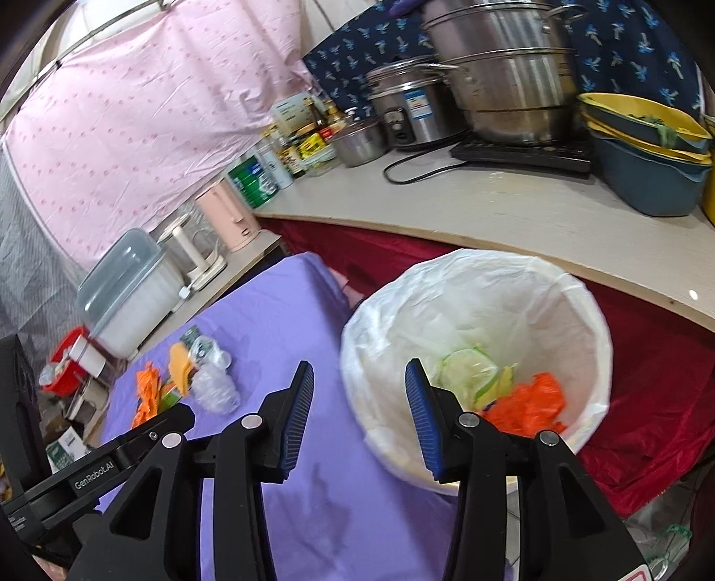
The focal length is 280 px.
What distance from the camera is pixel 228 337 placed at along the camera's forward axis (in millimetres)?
464

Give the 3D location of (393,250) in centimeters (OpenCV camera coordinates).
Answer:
(7.4, -10.8, 59.1)

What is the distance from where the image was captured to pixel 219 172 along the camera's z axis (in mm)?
909

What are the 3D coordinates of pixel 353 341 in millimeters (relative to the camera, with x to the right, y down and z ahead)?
(-6, 41, 276)

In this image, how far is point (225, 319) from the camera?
51.4 cm

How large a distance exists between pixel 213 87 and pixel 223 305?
2.999 feet

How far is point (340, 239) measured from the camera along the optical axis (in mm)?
765

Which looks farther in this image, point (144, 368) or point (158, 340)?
point (158, 340)

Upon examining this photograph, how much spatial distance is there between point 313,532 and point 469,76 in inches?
24.65

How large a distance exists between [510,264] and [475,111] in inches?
12.44

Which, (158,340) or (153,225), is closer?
(158,340)

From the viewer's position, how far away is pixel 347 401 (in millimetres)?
284

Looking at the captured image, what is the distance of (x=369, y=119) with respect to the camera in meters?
0.71

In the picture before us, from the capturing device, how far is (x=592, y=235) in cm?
23.4

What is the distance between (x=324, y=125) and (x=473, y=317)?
3.292 ft

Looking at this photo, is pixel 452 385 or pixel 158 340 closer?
pixel 452 385

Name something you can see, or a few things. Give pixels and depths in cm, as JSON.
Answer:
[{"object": "bottle", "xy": [215, 385], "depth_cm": 30.0}]

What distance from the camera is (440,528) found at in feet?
0.59
